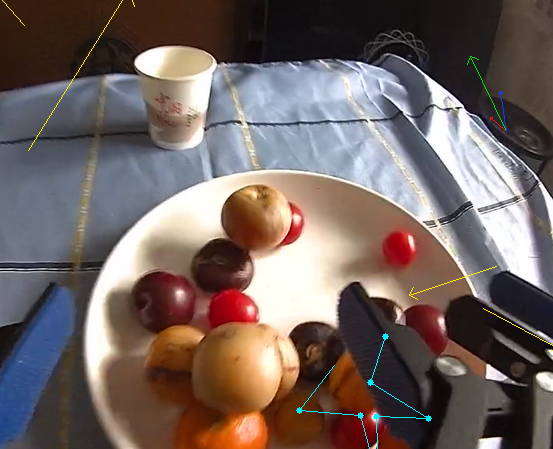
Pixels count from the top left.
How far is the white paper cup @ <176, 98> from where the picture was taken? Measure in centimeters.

31.2 centimetres

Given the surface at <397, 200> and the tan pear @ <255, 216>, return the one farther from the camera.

the surface at <397, 200>

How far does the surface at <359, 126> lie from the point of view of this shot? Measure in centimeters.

43.7 centimetres

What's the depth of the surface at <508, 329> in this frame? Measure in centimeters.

11.7 centimetres

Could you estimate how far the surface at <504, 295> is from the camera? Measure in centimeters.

17.2 centimetres

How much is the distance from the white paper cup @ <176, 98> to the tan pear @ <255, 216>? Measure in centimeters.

14.5 centimetres

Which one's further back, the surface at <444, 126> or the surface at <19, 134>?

the surface at <444, 126>

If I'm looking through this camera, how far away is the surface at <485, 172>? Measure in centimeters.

40.8 centimetres

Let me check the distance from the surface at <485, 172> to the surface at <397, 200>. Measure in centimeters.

14.5 centimetres

